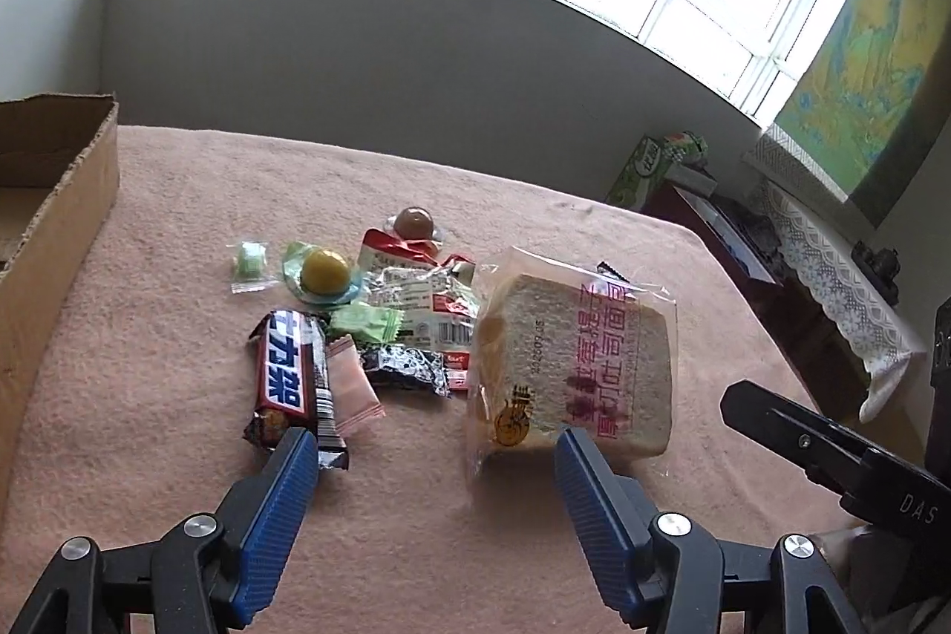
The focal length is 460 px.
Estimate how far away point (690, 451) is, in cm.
24.4
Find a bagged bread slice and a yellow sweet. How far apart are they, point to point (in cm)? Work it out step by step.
Bagged bread slice: pixel (571, 347), depth: about 19.3 cm
Yellow sweet: pixel (324, 273), depth: about 23.2 cm
Offset across the image: about 12.2 cm
Depth offset = 23.2 - 19.3 = 3.9 cm
Total distance = sqrt(offset across the image^2 + depth offset^2) = sqrt(12.2^2 + 3.9^2) = 12.8 cm
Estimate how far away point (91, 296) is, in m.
0.179
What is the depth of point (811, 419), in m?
0.117
